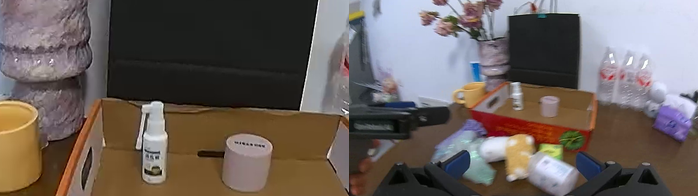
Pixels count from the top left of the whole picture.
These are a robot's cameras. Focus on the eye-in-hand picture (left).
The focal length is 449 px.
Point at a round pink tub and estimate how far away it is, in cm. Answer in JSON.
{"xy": [246, 162], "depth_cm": 50.8}
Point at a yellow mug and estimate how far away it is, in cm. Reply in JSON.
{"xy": [1, 147], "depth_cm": 44.0}
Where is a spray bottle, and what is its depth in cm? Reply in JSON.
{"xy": [154, 150], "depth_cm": 49.6}
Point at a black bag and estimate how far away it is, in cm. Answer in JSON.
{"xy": [220, 9], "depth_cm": 53.0}
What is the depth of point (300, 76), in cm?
57.1
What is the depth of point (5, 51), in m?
0.521
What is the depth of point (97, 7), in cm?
61.7
